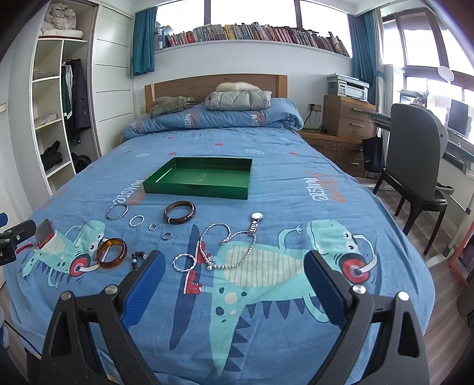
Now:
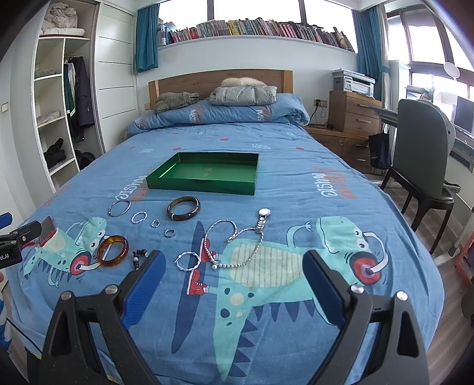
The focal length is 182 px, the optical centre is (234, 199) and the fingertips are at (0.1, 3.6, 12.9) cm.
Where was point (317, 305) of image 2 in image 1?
[308, 304]
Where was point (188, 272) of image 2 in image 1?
[185, 273]
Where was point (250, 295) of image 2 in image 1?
[243, 294]
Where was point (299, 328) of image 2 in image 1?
[290, 325]
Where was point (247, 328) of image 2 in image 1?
[240, 325]
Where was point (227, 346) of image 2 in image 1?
[222, 342]
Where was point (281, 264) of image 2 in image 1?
[273, 265]
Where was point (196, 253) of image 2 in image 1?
[192, 255]
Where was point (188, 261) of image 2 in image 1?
[185, 263]
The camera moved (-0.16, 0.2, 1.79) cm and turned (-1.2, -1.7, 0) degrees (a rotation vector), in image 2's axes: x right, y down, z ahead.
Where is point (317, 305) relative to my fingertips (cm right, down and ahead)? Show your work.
In image 1: (308, 304)
Lens distortion: too large to triangulate
Depth ≈ 20.1 cm
Right of the camera ≈ 11.5 cm
Down from the camera ≈ 14.7 cm
Offset = (right, down, depth) − fingertips = (11.5, 14.7, 20.1) − (0.1, 3.6, 12.9) = (11.4, 11.1, 7.2) cm
Between the fingers? no
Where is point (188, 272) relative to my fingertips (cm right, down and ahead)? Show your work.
In image 1: (185, 273)
Lens distortion: small
With the camera's turn undone = (185, 273) rotated by (1.2, 1.7, 0) degrees = (191, 268)
Shift in y = 268 − 272 = -4 px, too small to triangulate
Depth ≈ 26.2 cm
Right of the camera ≈ -7.2 cm
Down from the camera ≈ 11.5 cm
Offset = (right, down, depth) − fingertips = (-7.2, 11.5, 26.2) − (0.1, 3.6, 12.9) = (-7.3, 7.9, 13.3) cm
Between the fingers? no
